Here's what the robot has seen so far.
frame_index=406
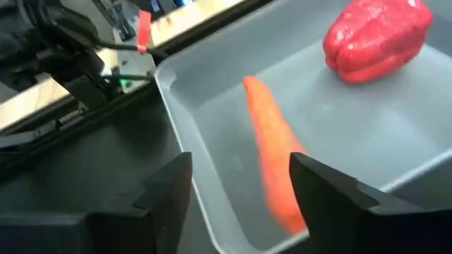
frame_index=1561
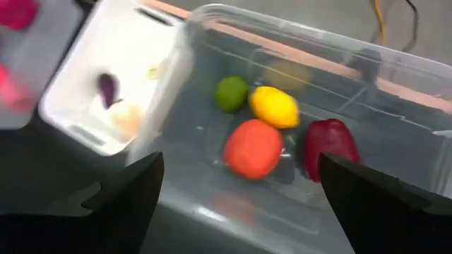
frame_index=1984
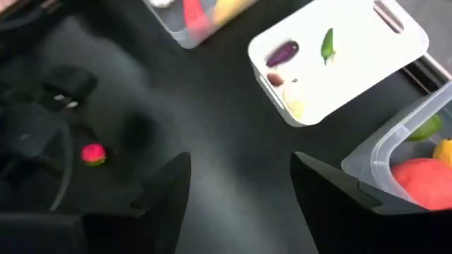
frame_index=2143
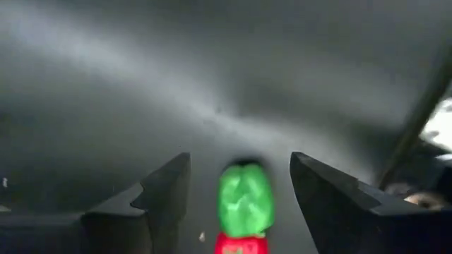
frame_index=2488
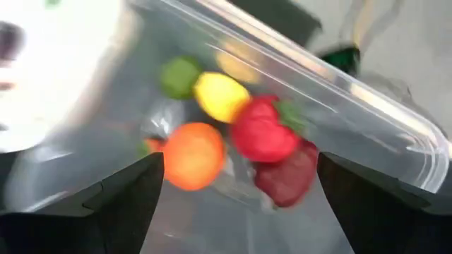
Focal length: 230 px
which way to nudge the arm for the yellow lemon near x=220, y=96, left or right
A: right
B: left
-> B
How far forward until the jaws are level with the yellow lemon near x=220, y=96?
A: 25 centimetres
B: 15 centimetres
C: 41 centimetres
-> B
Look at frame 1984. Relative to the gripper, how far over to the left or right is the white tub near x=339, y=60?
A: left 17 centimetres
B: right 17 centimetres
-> B
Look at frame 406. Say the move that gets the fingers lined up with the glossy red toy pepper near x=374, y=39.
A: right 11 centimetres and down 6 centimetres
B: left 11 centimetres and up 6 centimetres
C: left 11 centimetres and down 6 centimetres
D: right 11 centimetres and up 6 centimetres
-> D
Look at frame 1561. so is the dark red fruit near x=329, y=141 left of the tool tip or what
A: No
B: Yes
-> A
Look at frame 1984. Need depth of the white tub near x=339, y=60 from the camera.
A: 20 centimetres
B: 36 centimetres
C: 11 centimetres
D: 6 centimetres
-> B
